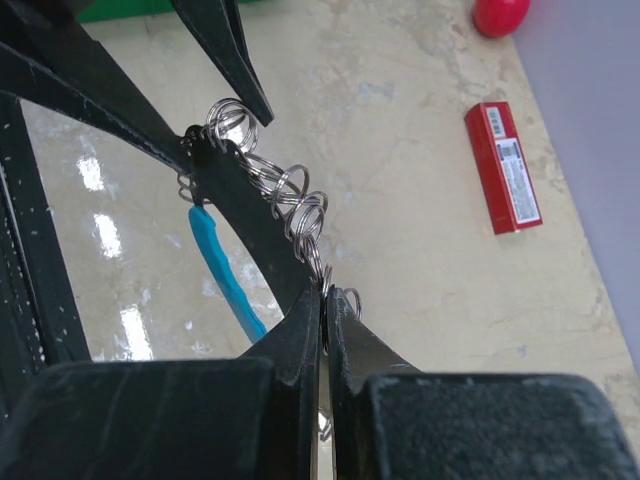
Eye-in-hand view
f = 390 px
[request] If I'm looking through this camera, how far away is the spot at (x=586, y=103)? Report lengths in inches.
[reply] 21.8in.
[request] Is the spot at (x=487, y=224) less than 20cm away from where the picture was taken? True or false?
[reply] False.
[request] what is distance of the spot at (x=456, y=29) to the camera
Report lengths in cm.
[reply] 60.8cm.
